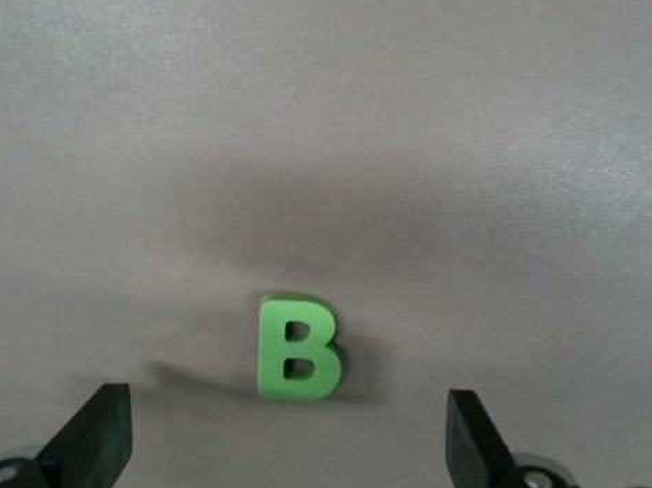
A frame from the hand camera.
Is the fingertip distance to the green letter at column 298, row 363 shorter than 4 cm?
Yes.

